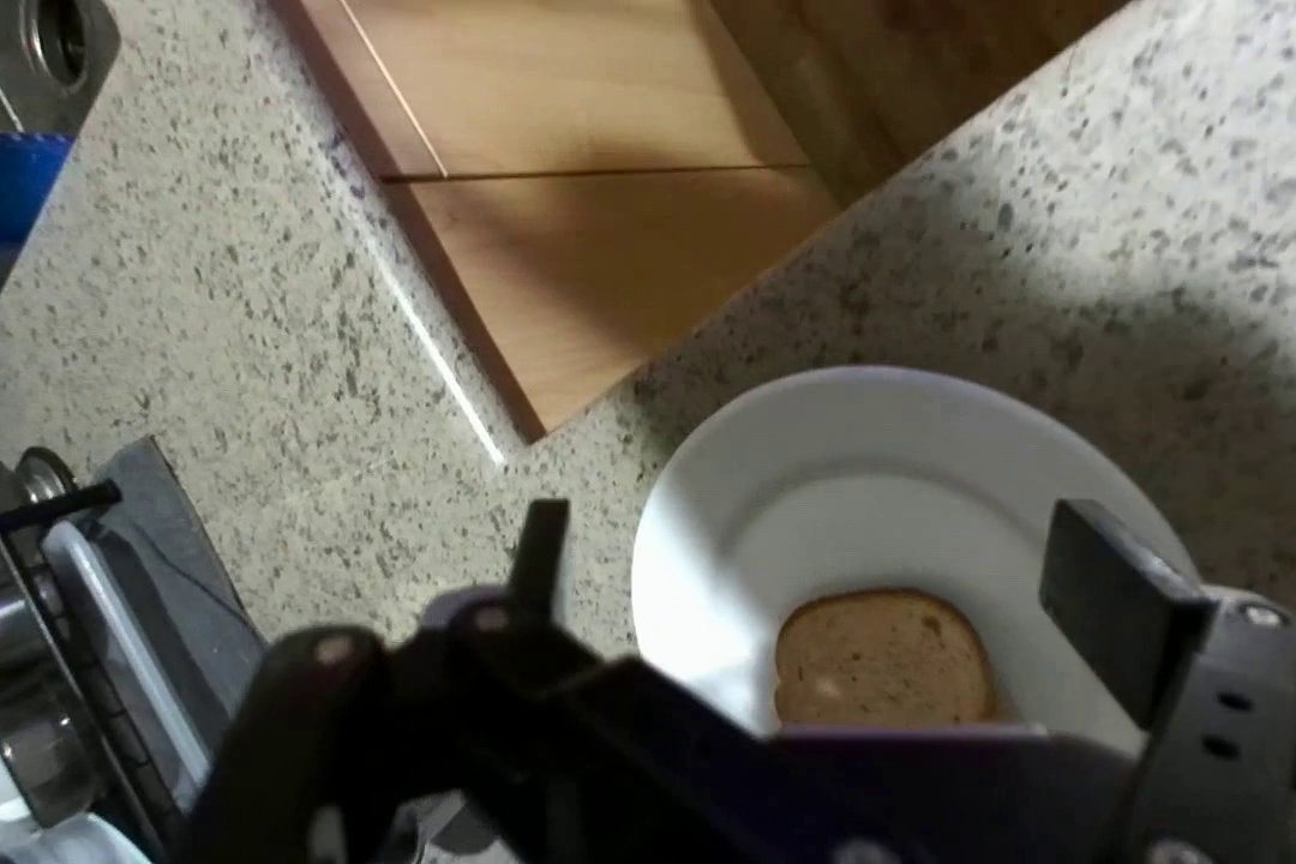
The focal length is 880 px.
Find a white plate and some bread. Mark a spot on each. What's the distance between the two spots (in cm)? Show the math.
White plate: pixel (870, 478), depth ≈ 33.0 cm
Bread: pixel (881, 655), depth ≈ 33.1 cm
Difference in the image plane ≈ 6.7 cm
Depth difference = 33.1 - 33.0 = 0.1 cm
Distance = √(difference in the image plane² + depth difference²) = √(6.7² + 0.1²) = 6.7 cm
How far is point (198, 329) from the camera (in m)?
0.54
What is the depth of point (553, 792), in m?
0.10
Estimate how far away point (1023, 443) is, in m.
0.30
